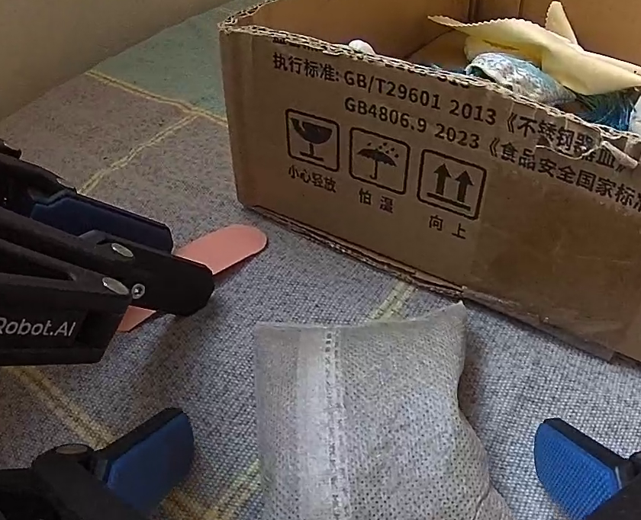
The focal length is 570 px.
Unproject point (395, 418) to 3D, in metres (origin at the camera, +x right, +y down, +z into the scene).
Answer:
(0.018, 0.039, 0.136)

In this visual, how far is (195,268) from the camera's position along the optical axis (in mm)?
174

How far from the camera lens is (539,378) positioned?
0.540 ft

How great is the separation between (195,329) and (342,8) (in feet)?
0.480

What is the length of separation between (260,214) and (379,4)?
0.120 m

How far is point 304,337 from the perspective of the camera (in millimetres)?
159

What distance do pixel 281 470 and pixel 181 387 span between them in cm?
4.8

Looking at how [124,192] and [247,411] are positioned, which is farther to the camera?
[124,192]

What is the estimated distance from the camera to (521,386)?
163 millimetres

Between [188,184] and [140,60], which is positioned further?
[140,60]

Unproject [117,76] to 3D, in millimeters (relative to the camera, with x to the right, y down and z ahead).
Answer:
(-126, -113, 322)

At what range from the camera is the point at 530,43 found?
0.253m

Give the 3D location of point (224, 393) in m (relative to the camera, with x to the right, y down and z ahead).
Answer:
(-0.029, 0.039, 0.164)

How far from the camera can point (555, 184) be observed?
143mm

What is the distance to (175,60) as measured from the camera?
33.5 cm

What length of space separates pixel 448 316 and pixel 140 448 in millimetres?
98

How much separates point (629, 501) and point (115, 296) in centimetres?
10.8

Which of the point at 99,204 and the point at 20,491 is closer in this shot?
the point at 20,491

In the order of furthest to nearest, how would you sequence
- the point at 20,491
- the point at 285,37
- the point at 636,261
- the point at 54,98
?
the point at 54,98 → the point at 285,37 → the point at 636,261 → the point at 20,491

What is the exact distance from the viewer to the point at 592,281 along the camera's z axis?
6.06 inches

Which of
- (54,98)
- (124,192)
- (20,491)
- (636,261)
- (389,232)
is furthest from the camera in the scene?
(54,98)

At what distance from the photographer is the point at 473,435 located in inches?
5.27
